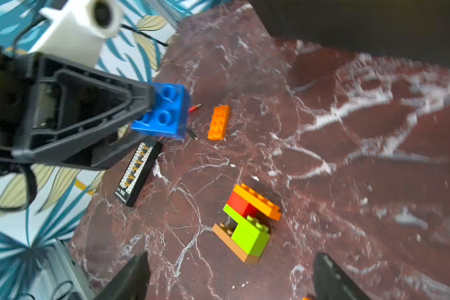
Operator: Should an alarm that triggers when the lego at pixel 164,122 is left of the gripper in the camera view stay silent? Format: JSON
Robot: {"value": "no"}
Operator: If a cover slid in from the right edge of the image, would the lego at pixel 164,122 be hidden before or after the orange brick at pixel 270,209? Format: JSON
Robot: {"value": "after"}
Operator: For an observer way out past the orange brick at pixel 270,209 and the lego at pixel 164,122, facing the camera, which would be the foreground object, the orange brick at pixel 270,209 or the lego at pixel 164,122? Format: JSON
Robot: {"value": "the orange brick"}
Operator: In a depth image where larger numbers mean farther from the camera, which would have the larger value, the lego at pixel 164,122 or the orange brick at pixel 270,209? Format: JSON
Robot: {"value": "the orange brick"}
